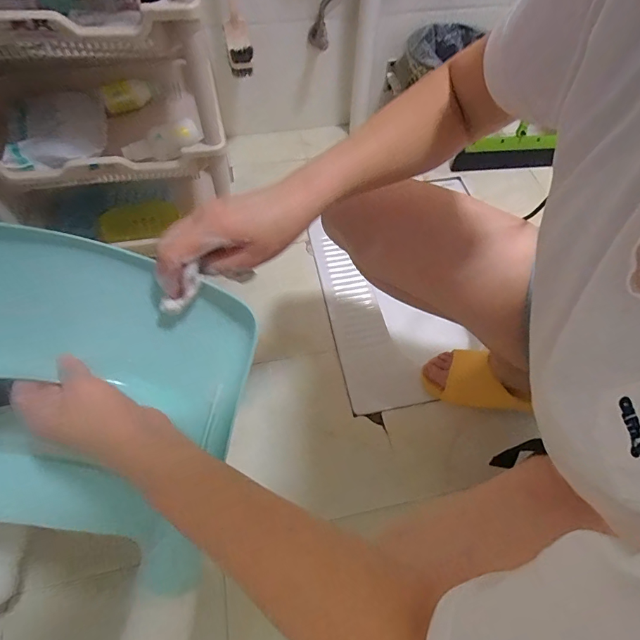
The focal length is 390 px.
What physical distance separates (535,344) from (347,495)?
0.439m

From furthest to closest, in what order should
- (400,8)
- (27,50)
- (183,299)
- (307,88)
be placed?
(307,88) → (400,8) → (27,50) → (183,299)

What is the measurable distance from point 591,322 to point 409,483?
516 millimetres

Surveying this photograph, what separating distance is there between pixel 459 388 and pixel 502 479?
1.050ft

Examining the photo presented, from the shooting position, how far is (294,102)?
1.049 m

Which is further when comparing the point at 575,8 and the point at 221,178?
the point at 221,178

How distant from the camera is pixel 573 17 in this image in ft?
0.803

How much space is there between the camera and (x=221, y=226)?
0.314 meters

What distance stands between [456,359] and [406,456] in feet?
0.656

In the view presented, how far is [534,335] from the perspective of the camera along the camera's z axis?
0.327 m

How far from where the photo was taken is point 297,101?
1051 mm

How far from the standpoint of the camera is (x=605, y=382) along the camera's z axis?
20.7 cm

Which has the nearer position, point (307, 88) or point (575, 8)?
point (575, 8)

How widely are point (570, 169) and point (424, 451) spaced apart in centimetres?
53.3

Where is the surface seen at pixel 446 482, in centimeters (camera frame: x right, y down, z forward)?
(21.2, 27.0, 64.9)

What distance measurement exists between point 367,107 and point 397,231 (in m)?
0.802

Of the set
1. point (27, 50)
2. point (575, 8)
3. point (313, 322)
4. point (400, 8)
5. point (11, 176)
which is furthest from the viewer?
point (400, 8)

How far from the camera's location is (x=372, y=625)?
0.254m

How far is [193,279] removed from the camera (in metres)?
0.318

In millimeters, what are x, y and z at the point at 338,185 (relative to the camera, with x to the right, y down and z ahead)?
(17, -119, 348)

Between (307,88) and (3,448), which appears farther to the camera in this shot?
(307,88)

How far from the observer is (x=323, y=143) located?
1145 millimetres

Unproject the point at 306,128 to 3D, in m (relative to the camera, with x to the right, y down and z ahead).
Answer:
(-0.036, -0.546, 1.120)
